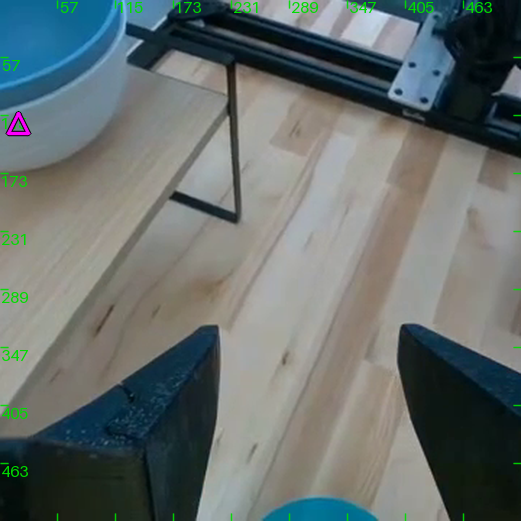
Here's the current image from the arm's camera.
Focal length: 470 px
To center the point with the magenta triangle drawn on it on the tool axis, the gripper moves 13 cm to the left and 4 cm up.
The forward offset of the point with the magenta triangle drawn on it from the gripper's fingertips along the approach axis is 14 cm.
